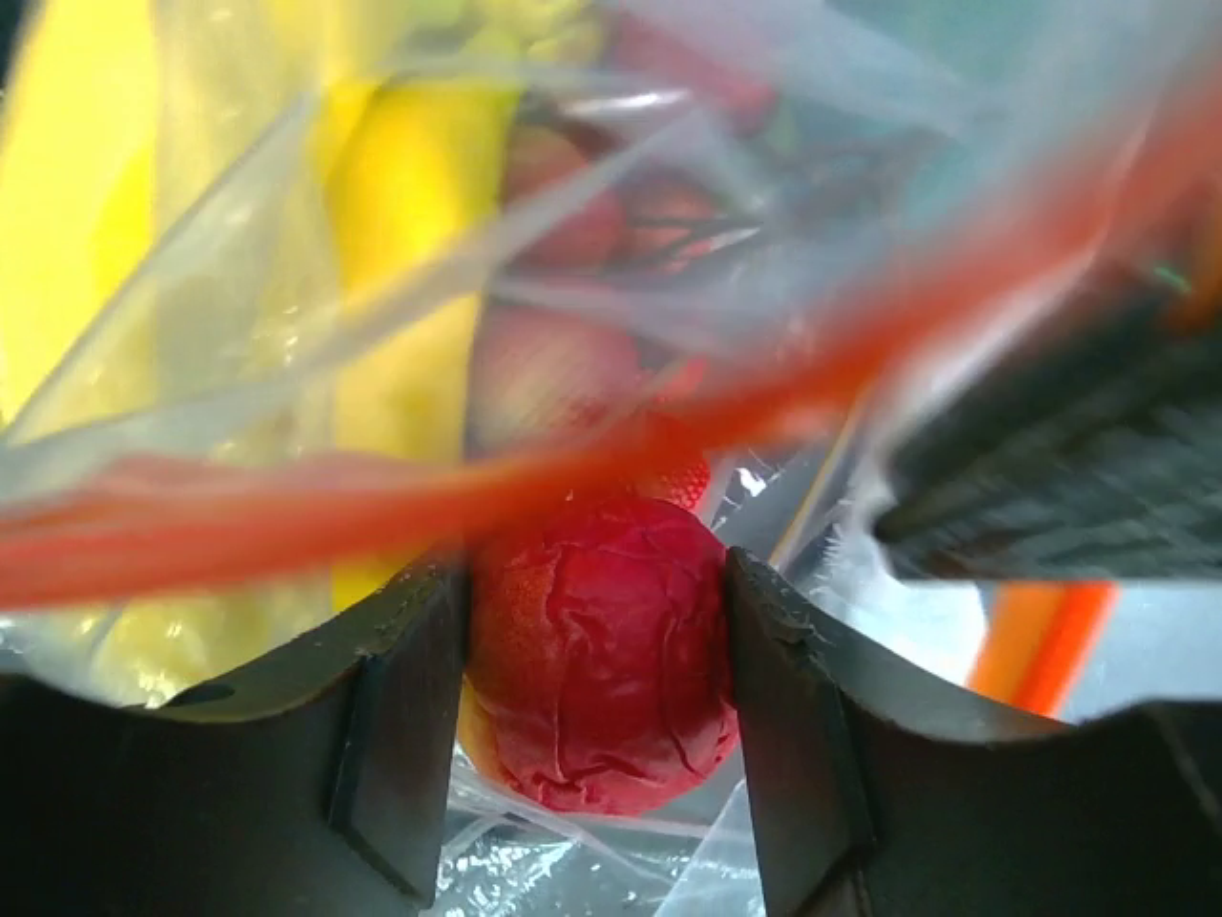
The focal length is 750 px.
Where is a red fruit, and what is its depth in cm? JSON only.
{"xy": [596, 698], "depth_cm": 12.6}
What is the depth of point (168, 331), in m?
0.20
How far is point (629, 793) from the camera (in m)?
0.13
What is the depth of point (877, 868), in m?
0.07
